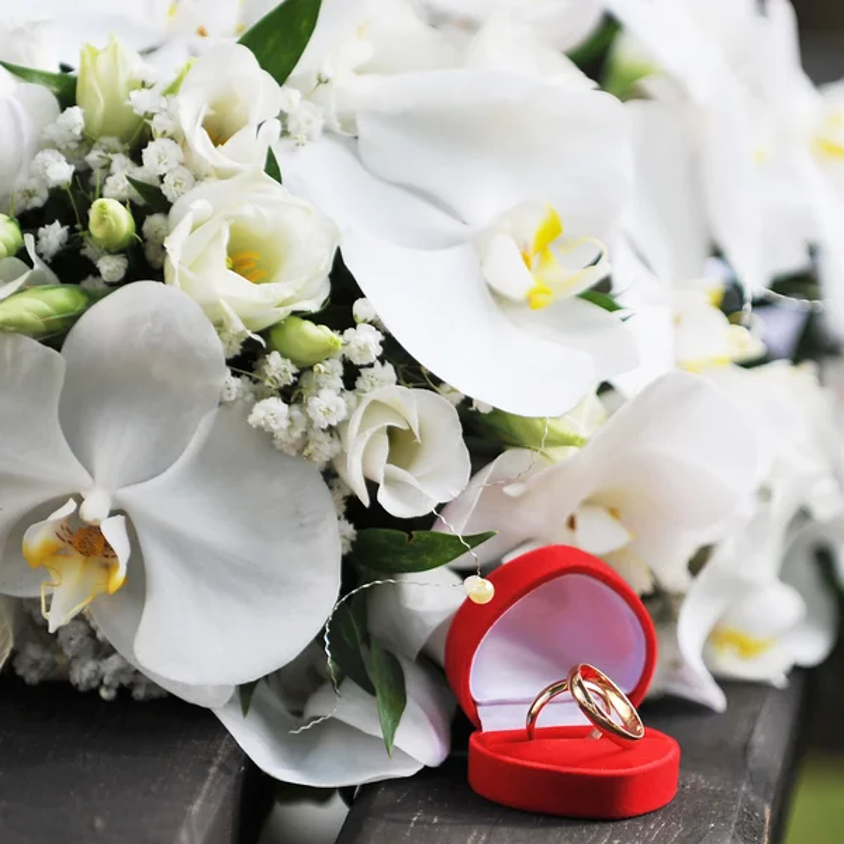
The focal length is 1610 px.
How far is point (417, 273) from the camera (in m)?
0.38
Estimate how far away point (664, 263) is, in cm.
45.3
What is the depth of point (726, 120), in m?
0.45
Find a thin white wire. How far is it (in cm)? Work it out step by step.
Position in the image: (407, 583)
Endpoints: (289, 732), (547, 419)
Size in the image = √((547 - 289)² + (732 - 419)²) = 406 px
Physical size ≈ 9.5 cm
Depth = focal length · physical size / size in the image = 1610 · 9.5 / 406 = 37.7 cm
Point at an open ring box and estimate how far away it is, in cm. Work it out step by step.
Position in the image: (539, 656)
Endpoints: (525, 554), (587, 816)
Size in the image = √((587 - 525)² + (816 - 554)²) = 269 px
Physical size ≈ 6.4 cm
Depth = focal length · physical size / size in the image = 1610 · 6.4 / 269 = 38.3 cm
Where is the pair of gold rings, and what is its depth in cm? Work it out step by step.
Position in the image: (594, 705)
Endpoints: (545, 688), (643, 725)
Size in the image = √((643 - 545)² + (725 - 688)²) = 105 px
Physical size ≈ 2.4 cm
Depth = focal length · physical size / size in the image = 1610 · 2.4 / 105 = 36.8 cm
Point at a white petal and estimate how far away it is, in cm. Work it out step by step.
Position in the image: (231, 556)
Endpoints: (214, 682), (242, 415)
Size in the image = √((242 - 214)² + (682 - 415)²) = 268 px
Physical size ≈ 6.1 cm
Depth = focal length · physical size / size in the image = 1610 · 6.1 / 268 = 36.6 cm
